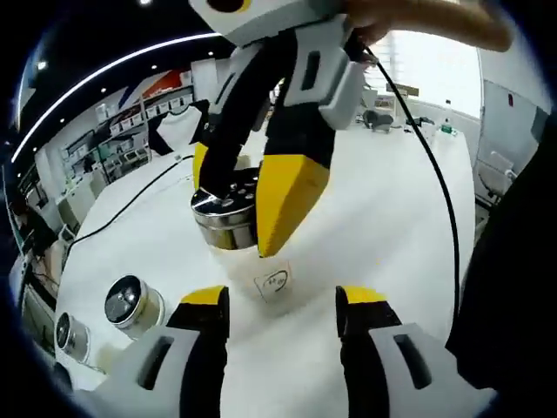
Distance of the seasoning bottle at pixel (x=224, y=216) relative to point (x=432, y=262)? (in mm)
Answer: 225 mm
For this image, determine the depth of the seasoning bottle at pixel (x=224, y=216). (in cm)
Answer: 7.8 cm
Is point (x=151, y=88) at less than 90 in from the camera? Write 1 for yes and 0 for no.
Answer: 0
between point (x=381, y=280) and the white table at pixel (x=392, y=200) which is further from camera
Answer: the white table at pixel (x=392, y=200)
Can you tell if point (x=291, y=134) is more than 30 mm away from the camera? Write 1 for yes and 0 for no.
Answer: 1
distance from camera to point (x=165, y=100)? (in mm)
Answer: 3240 mm
